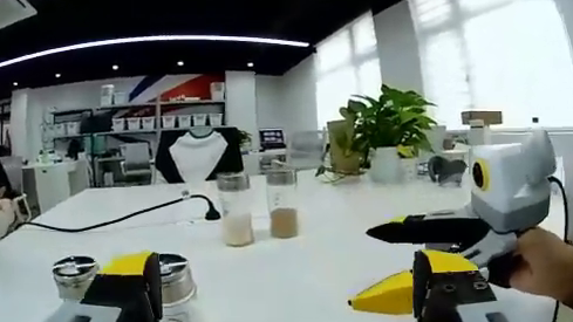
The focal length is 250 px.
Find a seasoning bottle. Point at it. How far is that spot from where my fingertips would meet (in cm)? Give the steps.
Where the fingertips would meet: at (284, 242), depth: about 12.4 cm
Seasoning bottle: at (232, 184), depth: about 38.6 cm
Ahead = object depth - fingertip depth = 38.6 - 12.4 = 26.2 cm
Right of the fingertips: about -8.8 cm
Down from the fingertips: about 0.9 cm
Total distance = sqrt(ahead^2 + right^2 + down^2) = sqrt(26.2^2 + (-8.8)^2 + 0.9^2) = 27.7 cm
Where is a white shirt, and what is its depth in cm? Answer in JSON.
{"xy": [196, 155], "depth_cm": 121.2}
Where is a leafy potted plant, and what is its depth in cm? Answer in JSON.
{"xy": [391, 122], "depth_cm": 82.1}
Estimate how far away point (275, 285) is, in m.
0.273
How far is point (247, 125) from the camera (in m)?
5.312
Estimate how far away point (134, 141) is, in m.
4.461
